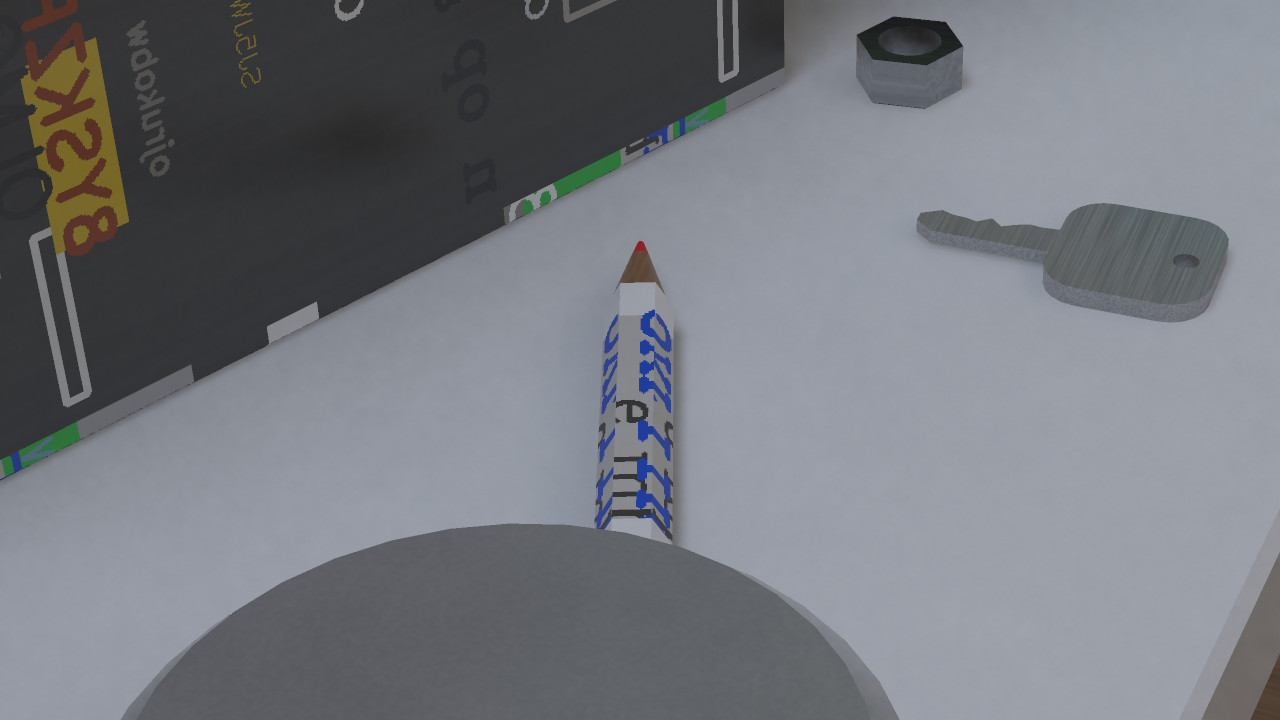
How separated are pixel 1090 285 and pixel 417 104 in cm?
10.4

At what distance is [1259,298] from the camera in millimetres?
381

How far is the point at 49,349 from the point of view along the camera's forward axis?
352 mm

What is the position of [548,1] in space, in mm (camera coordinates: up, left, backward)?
(55, 14, -391)

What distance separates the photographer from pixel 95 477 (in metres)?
0.36

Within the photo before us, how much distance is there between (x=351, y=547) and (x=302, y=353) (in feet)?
0.16

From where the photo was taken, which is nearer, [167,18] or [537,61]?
[167,18]

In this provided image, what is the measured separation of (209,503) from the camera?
0.35 meters

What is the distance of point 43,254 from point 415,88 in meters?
0.06

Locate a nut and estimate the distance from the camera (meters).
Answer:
(909,62), 0.427 meters

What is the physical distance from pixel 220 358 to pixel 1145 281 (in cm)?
13.8

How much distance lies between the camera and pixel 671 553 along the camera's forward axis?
0.926 feet

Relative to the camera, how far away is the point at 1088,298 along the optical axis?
379 mm

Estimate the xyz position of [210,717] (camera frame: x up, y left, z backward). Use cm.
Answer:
(-3.7, 4.4, -26.3)

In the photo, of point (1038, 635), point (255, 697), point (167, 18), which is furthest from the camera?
point (167, 18)

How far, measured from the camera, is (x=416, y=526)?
1.129ft

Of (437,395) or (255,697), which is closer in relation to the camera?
(255,697)

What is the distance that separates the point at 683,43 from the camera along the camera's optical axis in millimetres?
417
